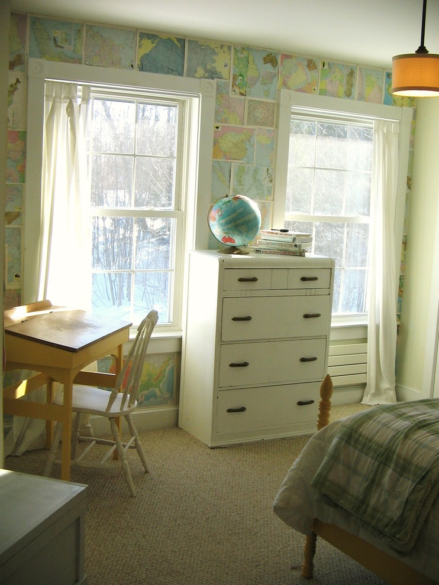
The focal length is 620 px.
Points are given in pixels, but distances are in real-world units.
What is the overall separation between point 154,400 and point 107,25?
2.29 meters

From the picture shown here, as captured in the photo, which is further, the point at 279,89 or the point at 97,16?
the point at 279,89

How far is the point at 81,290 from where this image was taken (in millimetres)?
3666

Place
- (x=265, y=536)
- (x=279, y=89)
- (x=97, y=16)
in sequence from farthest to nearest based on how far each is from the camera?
(x=279, y=89) > (x=97, y=16) > (x=265, y=536)

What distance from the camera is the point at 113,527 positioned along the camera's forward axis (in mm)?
2783

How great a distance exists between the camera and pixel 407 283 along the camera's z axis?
4.68 meters

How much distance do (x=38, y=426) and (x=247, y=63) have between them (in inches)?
101

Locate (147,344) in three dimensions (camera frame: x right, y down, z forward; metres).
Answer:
(-0.36, 0.26, 3.10)

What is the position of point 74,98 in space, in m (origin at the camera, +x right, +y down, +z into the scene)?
(-0.83, -1.11, 3.53)

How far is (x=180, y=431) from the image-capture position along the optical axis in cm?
396

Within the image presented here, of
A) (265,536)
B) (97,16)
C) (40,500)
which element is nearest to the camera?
(40,500)

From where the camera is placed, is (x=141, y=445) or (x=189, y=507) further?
(x=141, y=445)

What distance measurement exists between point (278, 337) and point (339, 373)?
94cm

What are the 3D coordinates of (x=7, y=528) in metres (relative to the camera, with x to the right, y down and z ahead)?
(-0.51, 0.57, 1.50)

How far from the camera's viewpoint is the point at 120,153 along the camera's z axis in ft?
12.5

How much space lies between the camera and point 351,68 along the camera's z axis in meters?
4.29

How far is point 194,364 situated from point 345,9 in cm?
216

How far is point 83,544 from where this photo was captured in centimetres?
179

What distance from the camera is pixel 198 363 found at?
3.81 metres

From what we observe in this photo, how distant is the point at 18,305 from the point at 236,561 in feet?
6.17

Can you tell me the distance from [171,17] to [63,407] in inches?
84.3

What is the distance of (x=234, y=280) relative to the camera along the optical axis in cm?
359

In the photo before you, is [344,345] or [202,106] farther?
[344,345]
